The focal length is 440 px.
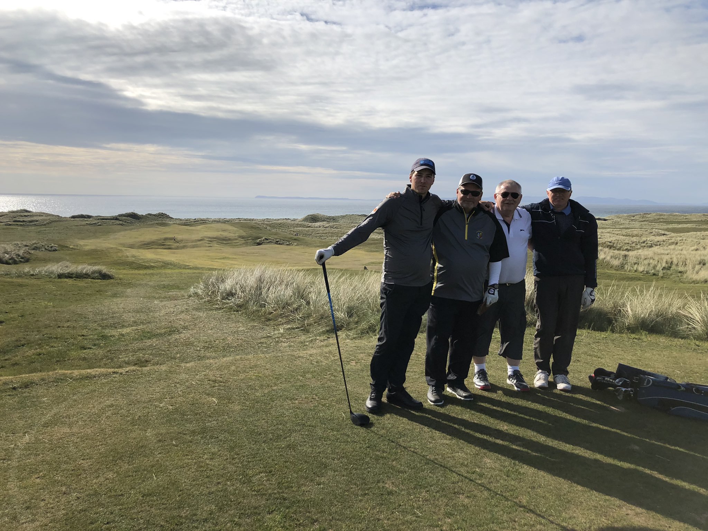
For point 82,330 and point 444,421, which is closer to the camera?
point 444,421

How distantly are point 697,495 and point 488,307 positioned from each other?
2.20 metres

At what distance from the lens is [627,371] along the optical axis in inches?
177

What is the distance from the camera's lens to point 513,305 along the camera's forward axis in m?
5.02

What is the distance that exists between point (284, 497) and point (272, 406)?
1.33 metres

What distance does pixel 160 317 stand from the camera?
328 inches

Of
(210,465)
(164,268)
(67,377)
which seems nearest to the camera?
(210,465)

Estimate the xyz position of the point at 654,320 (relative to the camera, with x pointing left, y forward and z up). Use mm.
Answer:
(-5242, 7664, -966)

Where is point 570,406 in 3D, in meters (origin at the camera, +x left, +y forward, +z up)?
(-2.14, 4.34, -1.39)

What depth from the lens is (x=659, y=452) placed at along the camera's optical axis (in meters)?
3.45

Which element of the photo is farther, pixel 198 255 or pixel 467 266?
pixel 198 255

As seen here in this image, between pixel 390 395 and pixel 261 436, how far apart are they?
1.41 meters

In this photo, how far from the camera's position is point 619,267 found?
19281 millimetres

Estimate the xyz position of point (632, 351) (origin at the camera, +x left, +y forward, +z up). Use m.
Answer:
(-3.94, 6.23, -1.22)

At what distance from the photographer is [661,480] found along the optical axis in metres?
3.08

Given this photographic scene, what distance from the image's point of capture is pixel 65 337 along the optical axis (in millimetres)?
6805

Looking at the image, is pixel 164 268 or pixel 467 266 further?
pixel 164 268

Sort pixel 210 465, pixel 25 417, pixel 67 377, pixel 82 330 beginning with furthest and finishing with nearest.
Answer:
pixel 82 330 > pixel 67 377 > pixel 25 417 > pixel 210 465

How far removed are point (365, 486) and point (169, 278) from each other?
481 inches

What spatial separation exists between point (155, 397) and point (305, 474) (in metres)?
2.03

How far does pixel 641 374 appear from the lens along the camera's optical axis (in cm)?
440

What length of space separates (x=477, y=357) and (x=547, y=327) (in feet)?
2.97

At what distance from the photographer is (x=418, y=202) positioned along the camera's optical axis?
13.8 ft
